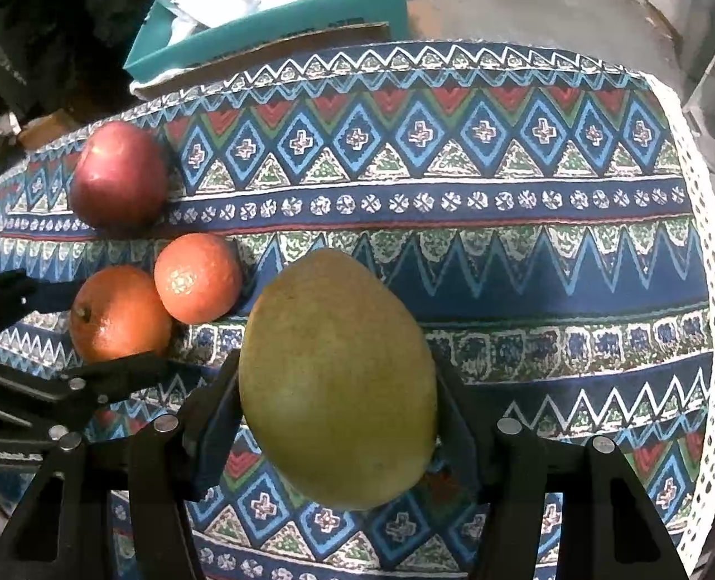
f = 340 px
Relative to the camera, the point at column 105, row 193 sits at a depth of 15.0 cm.
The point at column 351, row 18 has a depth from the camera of 28.4 cm.
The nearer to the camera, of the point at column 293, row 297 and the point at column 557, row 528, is the point at column 293, row 297.
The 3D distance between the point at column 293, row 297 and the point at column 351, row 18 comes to 35.0 cm.
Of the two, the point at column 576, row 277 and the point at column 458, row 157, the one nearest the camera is the point at column 576, row 277.
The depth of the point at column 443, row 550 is 12.9 cm.
